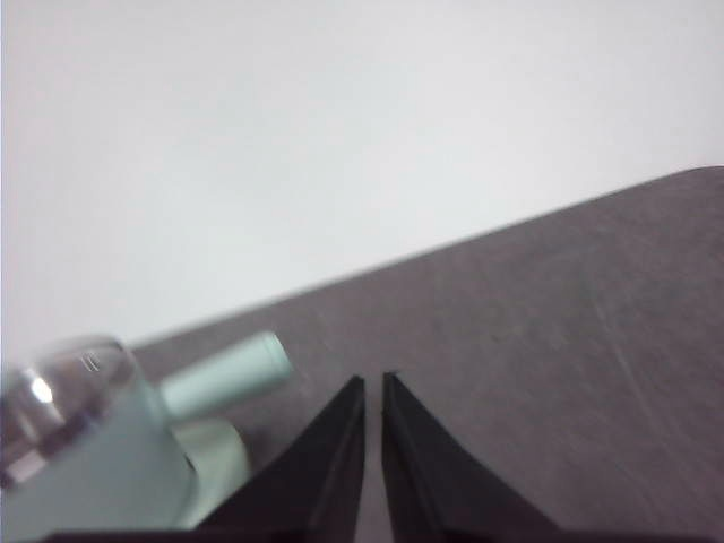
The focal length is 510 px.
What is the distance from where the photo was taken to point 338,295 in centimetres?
71.2

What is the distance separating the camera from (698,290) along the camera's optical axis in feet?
1.433

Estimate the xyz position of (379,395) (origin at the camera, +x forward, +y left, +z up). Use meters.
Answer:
(0.450, -0.008, -0.111)

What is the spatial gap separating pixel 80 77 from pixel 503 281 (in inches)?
23.92

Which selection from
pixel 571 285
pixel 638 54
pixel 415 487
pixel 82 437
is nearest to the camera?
pixel 415 487

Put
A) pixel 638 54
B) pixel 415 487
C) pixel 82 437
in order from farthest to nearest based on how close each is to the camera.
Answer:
pixel 638 54 > pixel 82 437 > pixel 415 487

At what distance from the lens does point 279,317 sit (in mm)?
707

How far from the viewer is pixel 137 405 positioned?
11.41 inches

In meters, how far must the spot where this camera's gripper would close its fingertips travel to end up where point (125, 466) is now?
0.210

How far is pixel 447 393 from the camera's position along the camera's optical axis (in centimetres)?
42.1

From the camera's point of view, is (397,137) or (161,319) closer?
(397,137)

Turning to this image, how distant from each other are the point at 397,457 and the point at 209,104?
682mm

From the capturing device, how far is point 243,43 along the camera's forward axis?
658 millimetres

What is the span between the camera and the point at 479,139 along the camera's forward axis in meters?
0.692

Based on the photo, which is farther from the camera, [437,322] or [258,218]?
[258,218]

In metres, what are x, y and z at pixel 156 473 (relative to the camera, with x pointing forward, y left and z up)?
(0.290, 0.121, -0.116)

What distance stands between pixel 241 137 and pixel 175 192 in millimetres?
128

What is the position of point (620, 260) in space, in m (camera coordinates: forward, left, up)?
(0.530, -0.258, 0.009)

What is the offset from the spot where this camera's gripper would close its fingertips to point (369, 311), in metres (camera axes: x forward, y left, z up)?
(0.500, 0.003, -0.022)

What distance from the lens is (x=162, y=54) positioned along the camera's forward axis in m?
0.666

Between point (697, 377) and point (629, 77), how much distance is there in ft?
1.513

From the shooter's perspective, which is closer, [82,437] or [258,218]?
[82,437]

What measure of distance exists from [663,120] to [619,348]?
42.3 cm

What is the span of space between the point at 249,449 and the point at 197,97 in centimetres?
47.4

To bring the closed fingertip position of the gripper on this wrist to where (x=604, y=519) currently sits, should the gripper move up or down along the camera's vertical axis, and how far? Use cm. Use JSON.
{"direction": "down", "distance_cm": 10.3}

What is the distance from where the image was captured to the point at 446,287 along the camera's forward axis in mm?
616

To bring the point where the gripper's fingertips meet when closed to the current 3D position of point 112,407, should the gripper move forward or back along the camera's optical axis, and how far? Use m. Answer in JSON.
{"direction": "forward", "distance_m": 0.147}
